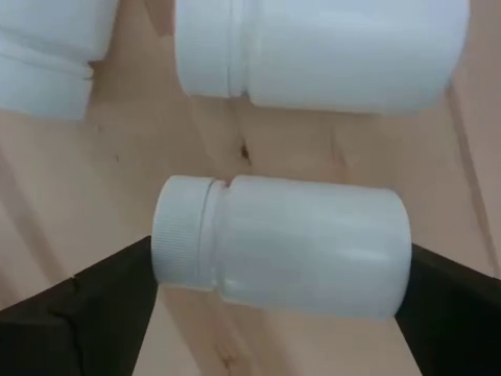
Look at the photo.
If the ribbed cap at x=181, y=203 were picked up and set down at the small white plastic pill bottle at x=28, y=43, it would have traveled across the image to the left.
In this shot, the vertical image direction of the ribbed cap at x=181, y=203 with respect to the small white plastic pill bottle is down.
